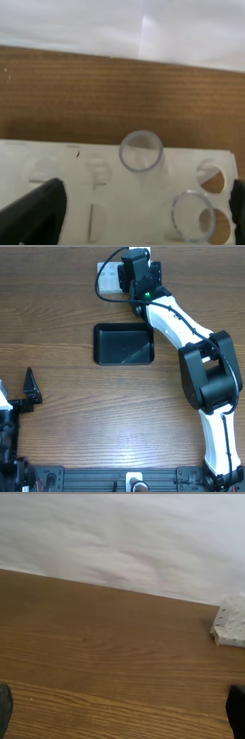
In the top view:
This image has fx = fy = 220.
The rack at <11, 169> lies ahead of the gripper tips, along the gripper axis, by 1.6 cm.
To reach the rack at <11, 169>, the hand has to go left.
